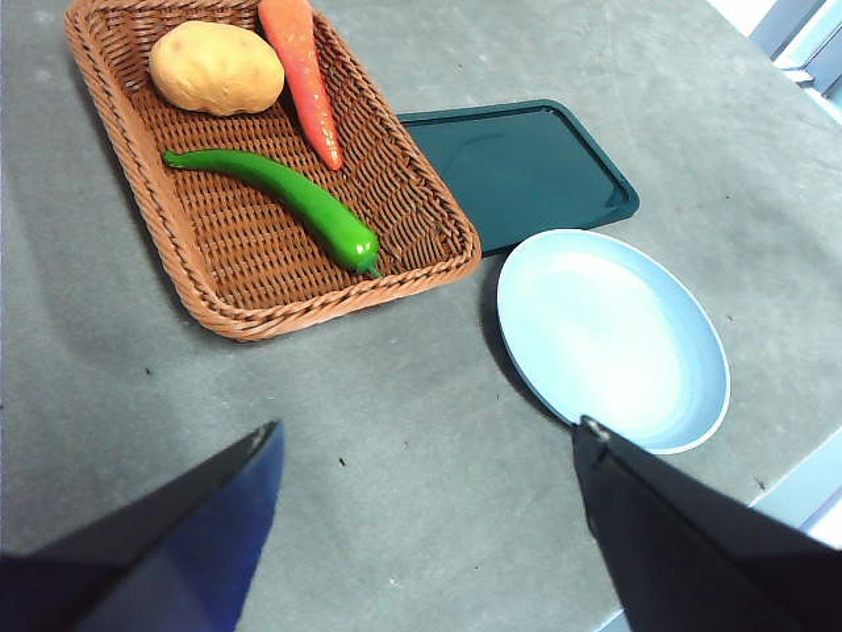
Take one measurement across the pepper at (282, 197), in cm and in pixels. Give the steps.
Real size ≈ 14.5 cm
Edge pixels: (201, 150), (378, 253)
Size in pixels = sqrt((378 - 201)^2 + (253 - 150)^2) = 205 px
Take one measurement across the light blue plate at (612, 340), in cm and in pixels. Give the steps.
Real size ≈ 19.6 cm
Edge pixels: (496, 298), (729, 378)
Size in pixels = sqrt((729 - 496)^2 + (378 - 298)^2) = 246 px
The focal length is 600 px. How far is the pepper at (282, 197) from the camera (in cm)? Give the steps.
Distance = focal length * real size / size in pixels = 600 * 14.5 / 205 = 42.4 cm
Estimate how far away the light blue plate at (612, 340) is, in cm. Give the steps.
Distance = focal length * real size / size in pixels = 600 * 19.6 / 246 = 47.8 cm
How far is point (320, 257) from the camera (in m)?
0.420
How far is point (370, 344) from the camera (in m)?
0.407
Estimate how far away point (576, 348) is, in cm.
46.5
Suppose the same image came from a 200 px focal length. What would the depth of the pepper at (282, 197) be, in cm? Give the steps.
Distance = focal length * real size / size in pixels = 200 * 14.5 / 205 = 14.1 cm
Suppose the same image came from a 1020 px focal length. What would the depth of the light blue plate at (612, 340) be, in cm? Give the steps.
Distance = focal length * real size / size in pixels = 1020 * 19.6 / 246 = 81.3 cm
